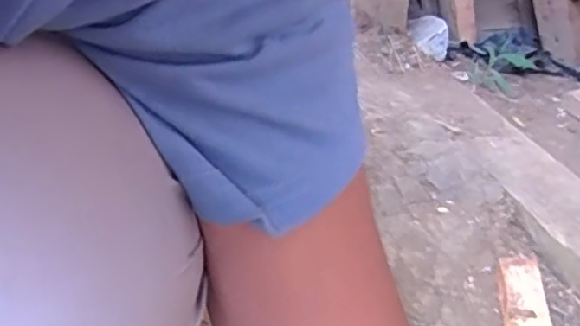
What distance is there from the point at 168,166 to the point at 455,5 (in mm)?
1318

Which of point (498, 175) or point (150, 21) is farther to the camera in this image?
point (498, 175)

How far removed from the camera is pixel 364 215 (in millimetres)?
304

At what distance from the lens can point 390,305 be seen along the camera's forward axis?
0.307 meters

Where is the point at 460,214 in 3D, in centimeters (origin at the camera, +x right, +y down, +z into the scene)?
(23.7, 7.2, 86.6)

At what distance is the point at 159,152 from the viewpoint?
8.51 inches

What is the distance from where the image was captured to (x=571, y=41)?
53.40 inches

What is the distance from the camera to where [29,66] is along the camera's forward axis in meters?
0.193

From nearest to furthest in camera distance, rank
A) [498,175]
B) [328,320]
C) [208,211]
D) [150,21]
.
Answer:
[150,21] → [208,211] → [328,320] → [498,175]

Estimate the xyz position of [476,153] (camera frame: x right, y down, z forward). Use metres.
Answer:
(0.287, -0.014, 0.964)

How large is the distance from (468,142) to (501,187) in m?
0.125

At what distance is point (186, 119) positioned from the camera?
0.213 meters

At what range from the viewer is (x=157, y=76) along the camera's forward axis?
0.675ft

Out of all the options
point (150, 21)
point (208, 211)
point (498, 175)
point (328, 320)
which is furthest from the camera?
point (498, 175)

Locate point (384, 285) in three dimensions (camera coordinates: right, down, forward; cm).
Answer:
(4.7, 6.1, 30.7)

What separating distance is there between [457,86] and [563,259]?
1.546 ft

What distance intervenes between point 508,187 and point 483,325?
0.228 m

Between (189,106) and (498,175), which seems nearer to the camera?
(189,106)

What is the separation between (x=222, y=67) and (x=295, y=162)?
4.7cm

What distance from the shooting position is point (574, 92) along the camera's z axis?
1.251 m

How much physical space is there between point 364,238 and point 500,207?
2.023ft

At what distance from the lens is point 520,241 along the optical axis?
0.840 meters
